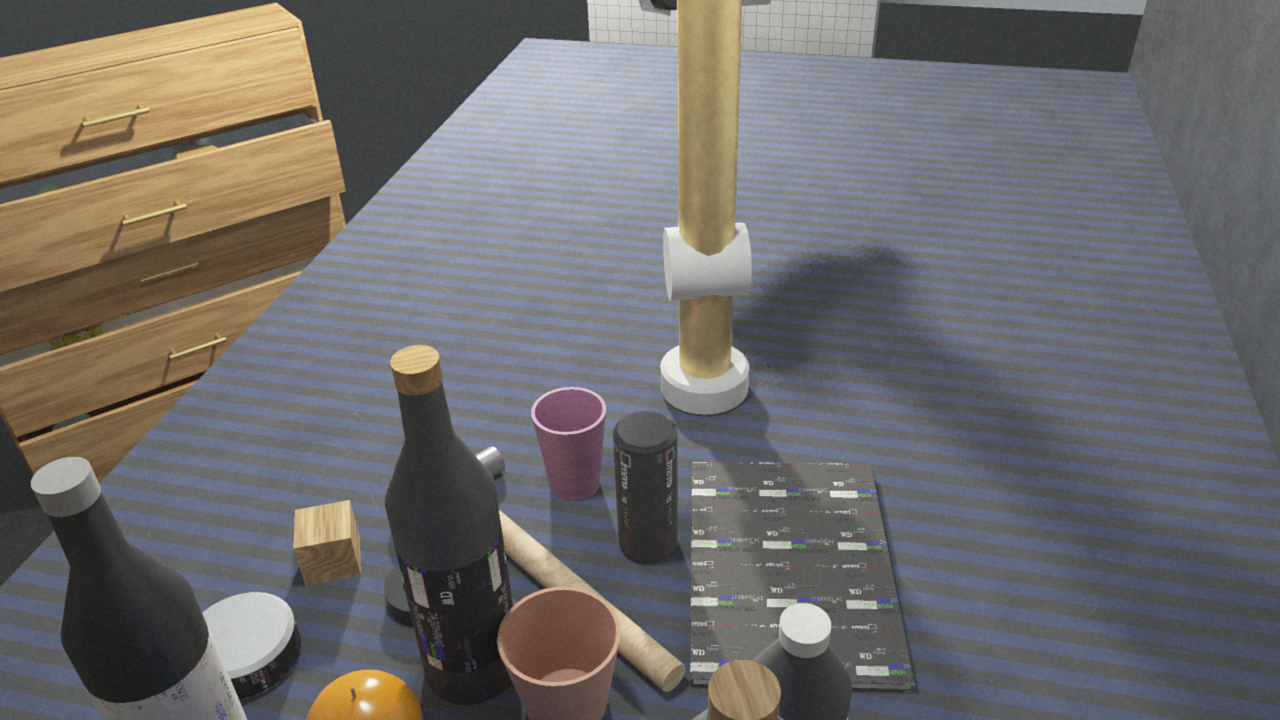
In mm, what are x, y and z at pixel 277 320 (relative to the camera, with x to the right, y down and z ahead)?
(-433, -47, 1228)

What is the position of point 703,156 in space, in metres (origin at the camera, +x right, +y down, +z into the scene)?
(0.056, -0.180, 0.913)

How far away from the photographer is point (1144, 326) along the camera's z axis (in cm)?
117.3

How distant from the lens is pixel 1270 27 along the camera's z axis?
1145mm

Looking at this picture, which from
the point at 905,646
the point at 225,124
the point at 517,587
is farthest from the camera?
the point at 225,124

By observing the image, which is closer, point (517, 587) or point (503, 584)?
point (503, 584)

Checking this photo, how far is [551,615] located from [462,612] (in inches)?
3.23

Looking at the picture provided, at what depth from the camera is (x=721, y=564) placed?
34.83 inches

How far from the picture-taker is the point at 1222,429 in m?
1.026

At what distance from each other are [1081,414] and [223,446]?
0.873 metres

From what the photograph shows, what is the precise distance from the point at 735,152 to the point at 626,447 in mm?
292

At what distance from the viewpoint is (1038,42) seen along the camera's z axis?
4298mm

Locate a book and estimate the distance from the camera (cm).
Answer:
(789,559), 88.7 cm

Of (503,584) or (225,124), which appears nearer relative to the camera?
(503,584)

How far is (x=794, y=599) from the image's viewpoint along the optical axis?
85.2 centimetres

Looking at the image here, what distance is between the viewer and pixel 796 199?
1443 mm

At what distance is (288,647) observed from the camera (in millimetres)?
805

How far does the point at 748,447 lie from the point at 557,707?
1.224 feet
